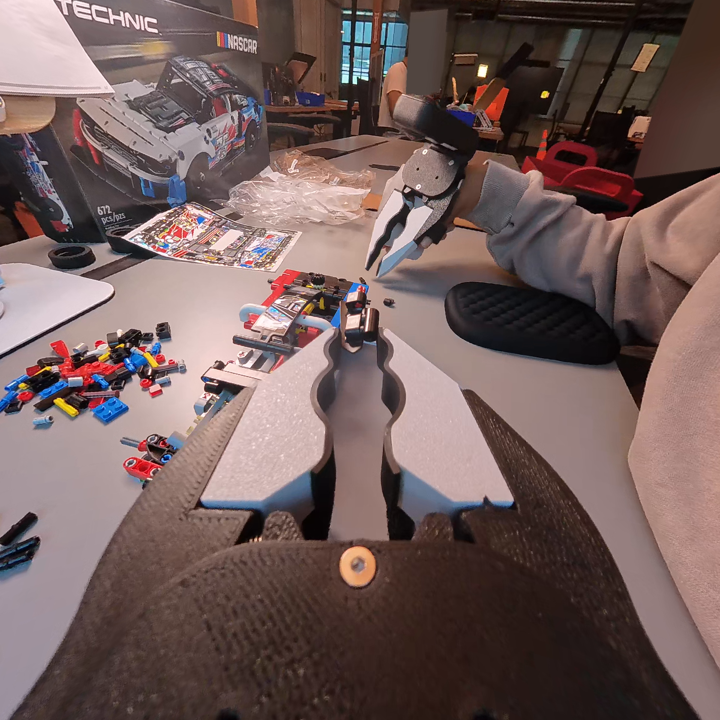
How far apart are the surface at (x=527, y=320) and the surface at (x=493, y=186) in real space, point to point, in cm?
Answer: 17.7
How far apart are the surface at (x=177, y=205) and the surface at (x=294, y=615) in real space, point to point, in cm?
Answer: 62.2
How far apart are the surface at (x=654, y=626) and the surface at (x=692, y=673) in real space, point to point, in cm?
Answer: 1.8
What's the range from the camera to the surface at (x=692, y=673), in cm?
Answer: 14.3
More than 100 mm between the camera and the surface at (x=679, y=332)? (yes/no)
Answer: yes
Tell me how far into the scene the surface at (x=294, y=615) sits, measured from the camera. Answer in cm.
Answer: 4.5
